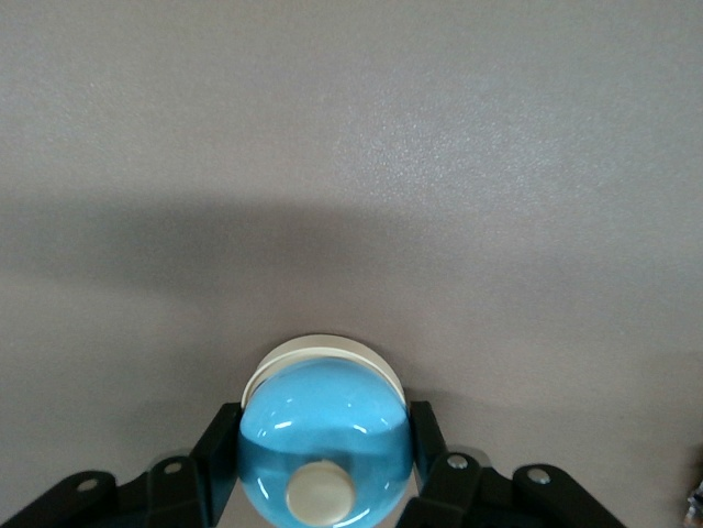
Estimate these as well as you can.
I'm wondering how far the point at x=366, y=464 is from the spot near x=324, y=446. Around 1.3 cm.
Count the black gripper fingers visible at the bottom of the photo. Two fingers.
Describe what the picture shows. A shiny, rounded light blue object with a cream-coloured rim and a cream round knob sits between two black gripper fingers, over a plain greyish surface.
